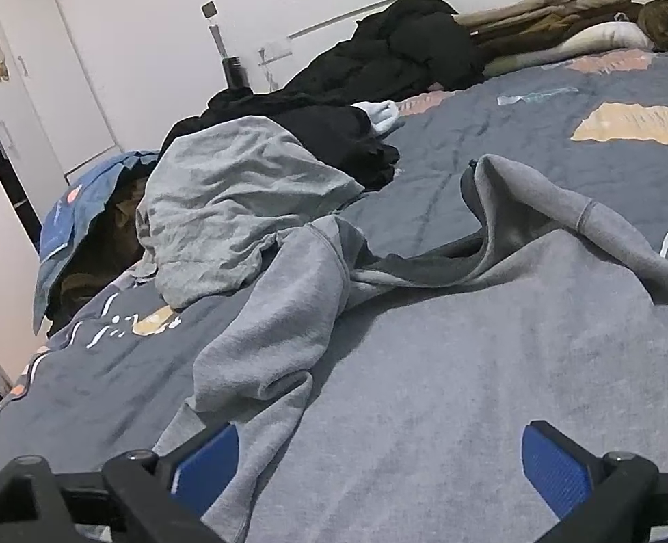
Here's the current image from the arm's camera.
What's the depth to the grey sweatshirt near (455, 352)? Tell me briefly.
The camera is 36.7 cm from the grey sweatshirt near (455, 352).
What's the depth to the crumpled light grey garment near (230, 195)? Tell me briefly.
The camera is 68.0 cm from the crumpled light grey garment near (230, 195).
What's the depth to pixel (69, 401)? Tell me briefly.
The camera is 55.2 cm from pixel (69, 401).
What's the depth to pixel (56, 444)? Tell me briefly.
The camera is 47.0 cm from pixel (56, 444).
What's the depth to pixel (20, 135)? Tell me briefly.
The camera is 179.1 cm from pixel (20, 135).
